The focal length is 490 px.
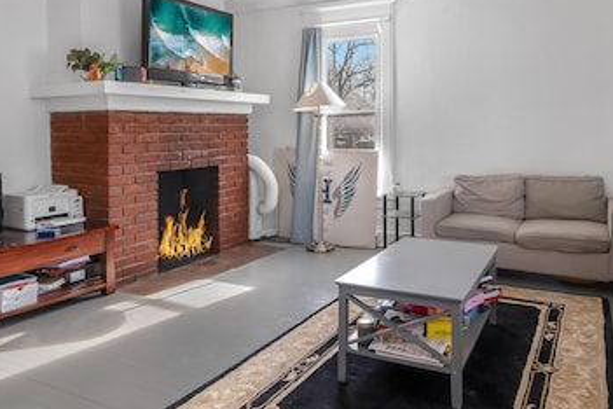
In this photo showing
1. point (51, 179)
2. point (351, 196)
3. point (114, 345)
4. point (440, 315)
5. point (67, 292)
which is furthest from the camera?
point (351, 196)

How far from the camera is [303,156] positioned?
5084mm

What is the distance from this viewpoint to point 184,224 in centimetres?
458

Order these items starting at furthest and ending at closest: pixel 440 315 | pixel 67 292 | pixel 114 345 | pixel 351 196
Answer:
pixel 351 196 → pixel 67 292 → pixel 114 345 → pixel 440 315

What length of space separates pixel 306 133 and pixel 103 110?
199 cm

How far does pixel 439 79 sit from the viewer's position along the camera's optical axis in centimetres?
441

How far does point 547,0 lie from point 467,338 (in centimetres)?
309

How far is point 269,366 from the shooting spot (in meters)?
2.56

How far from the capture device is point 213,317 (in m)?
3.27

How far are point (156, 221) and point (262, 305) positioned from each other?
1.31 m

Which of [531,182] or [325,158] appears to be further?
[325,158]

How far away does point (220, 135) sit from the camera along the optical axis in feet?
15.6

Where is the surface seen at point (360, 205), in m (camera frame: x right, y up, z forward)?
(0.55, 0.01, 4.85)

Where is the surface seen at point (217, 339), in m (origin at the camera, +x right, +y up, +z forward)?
(-0.48, -0.73, 2.93)

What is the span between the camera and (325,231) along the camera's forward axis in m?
5.04

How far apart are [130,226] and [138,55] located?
147 cm

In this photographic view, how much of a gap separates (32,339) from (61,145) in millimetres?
1580

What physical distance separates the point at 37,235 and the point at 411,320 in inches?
97.1

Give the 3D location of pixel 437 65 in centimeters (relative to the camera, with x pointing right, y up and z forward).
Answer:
(124, 131, 439)

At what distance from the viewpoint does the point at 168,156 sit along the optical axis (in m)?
4.21

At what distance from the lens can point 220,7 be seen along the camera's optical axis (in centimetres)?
507

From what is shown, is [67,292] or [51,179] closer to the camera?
[67,292]
